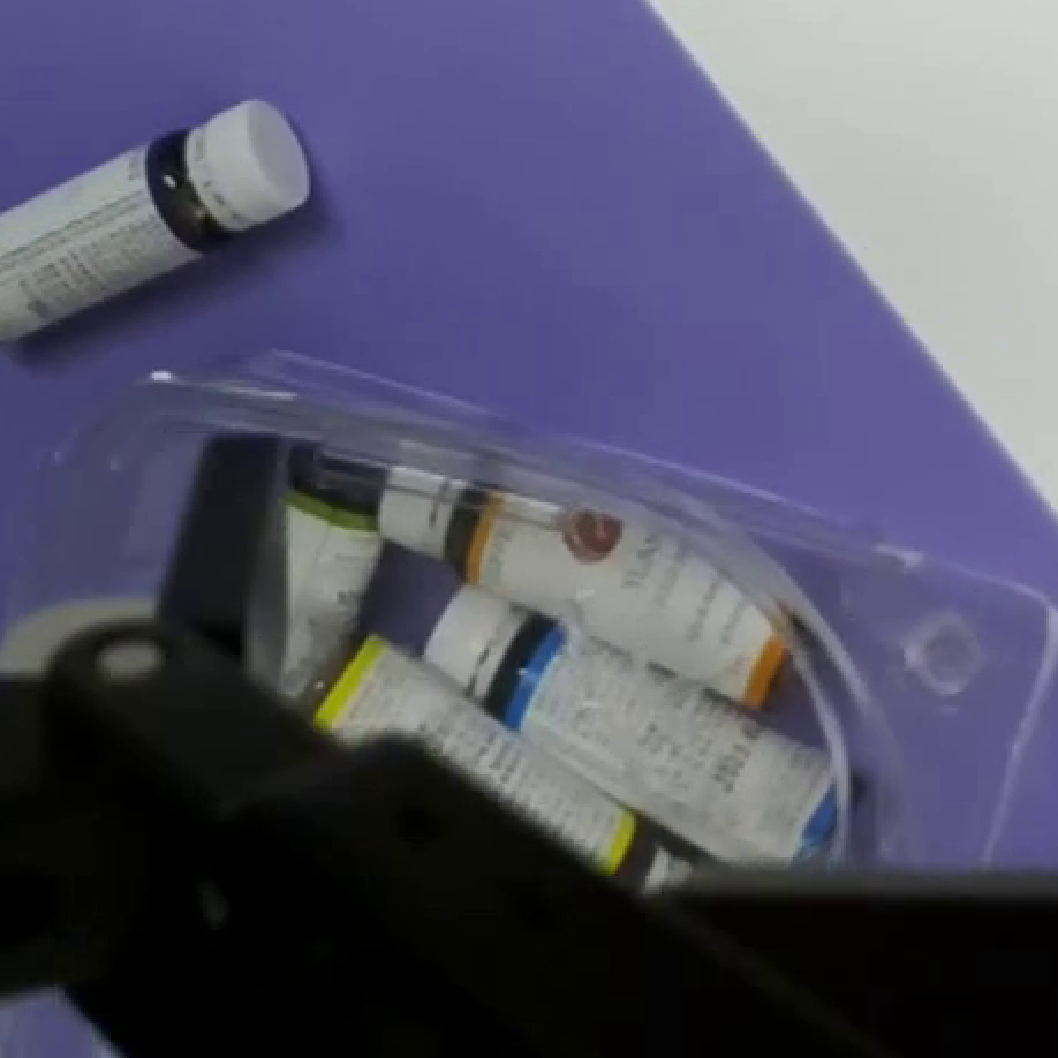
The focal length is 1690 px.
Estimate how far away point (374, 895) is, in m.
0.085
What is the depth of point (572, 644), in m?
0.307
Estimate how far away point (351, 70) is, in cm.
32.7
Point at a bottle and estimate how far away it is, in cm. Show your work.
Location: (213, 180)
Edges: (88, 171), (142, 283)
Span in the image = sqrt((142 - 88)^2 + (283 - 171)^2) = 124 px
Physical span: about 2.4 cm
Depth = focal length * physical span / span in the image = 1690 * 2.4 / 124 = 32.7 cm
